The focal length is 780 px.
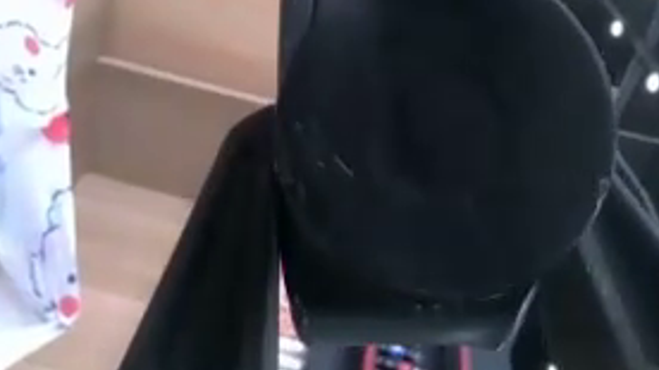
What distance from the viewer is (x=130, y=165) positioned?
0.888 metres

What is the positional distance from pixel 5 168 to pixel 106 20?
35.6 cm

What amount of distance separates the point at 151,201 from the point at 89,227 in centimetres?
8.2

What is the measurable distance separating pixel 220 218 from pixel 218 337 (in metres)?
0.019

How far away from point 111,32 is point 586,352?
81.5cm

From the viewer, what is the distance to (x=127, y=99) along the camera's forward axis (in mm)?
849

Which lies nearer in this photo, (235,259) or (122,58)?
(235,259)

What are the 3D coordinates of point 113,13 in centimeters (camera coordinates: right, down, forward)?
(-23.0, -18.3, 82.8)

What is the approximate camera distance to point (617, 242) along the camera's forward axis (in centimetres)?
9.2

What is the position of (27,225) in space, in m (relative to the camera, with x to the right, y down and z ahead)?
(-0.198, 0.027, 0.513)

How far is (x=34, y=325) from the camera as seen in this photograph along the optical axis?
1.625ft

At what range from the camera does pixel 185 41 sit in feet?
2.745

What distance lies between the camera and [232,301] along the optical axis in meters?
0.090

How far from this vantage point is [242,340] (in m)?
0.086

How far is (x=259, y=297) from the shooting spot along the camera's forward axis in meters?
0.090
